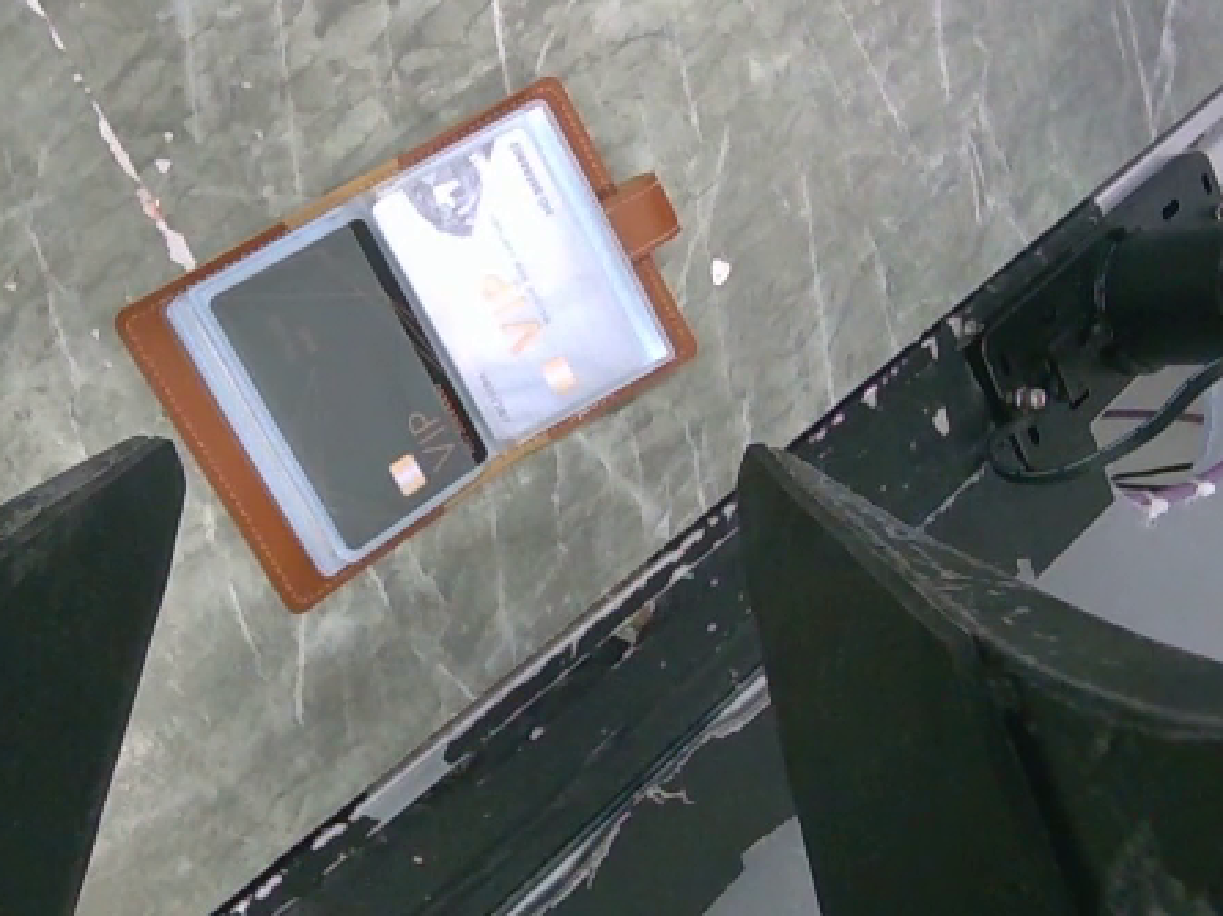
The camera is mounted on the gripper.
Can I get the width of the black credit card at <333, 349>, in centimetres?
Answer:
5.3 centimetres
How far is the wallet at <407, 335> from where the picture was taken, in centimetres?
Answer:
32.8 centimetres
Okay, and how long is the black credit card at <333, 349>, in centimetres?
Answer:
8.4 centimetres
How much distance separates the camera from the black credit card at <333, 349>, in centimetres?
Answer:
31.7 centimetres
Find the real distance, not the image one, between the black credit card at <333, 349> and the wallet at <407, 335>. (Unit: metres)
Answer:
0.024 metres
